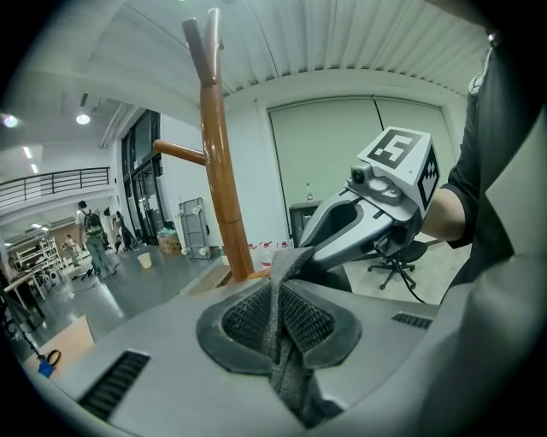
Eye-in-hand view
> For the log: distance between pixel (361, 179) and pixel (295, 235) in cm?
130 cm
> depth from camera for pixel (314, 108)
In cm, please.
163 cm
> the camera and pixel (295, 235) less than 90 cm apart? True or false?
false
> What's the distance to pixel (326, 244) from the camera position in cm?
13 cm
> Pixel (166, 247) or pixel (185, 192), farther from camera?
pixel (166, 247)
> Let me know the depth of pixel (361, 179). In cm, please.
13 cm
